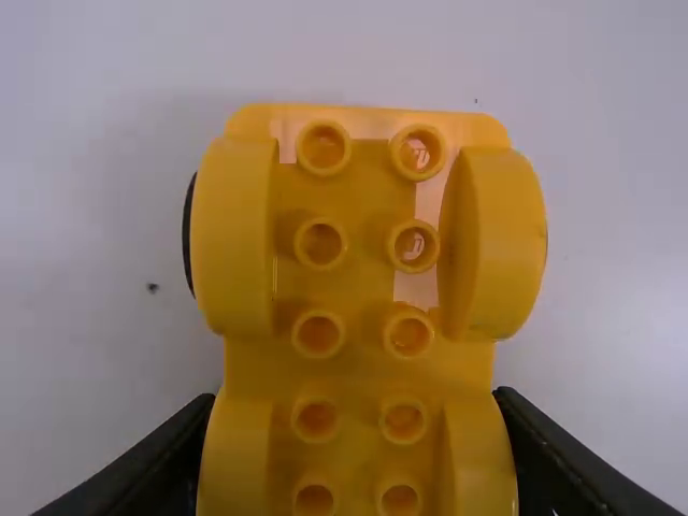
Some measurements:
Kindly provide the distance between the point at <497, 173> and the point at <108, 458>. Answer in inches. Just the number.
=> 4.4
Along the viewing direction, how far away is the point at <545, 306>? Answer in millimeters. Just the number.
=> 108
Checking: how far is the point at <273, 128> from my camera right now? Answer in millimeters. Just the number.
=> 74
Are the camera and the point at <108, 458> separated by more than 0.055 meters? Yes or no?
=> yes
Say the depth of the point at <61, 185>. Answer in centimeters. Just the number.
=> 9.4
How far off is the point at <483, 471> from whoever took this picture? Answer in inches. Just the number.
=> 2.9
